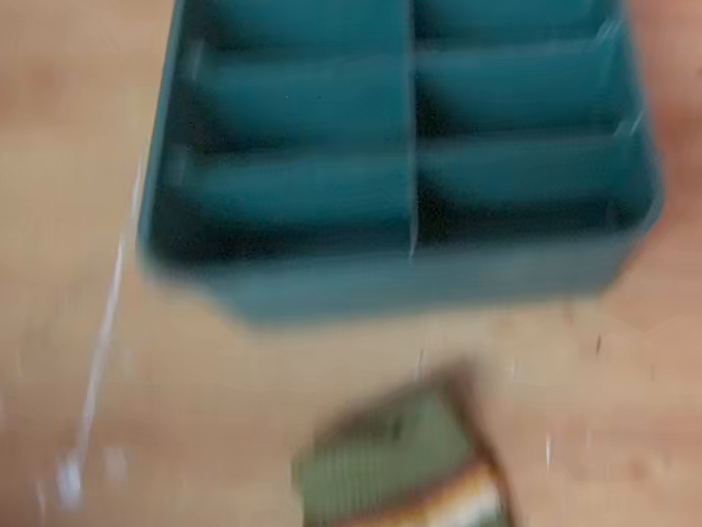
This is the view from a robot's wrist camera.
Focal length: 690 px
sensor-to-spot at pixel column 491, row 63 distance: 36.1 cm.
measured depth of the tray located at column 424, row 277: 32.8 cm.
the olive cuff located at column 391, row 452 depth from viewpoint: 32.8 cm.
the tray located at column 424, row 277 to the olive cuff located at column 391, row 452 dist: 7.6 cm.
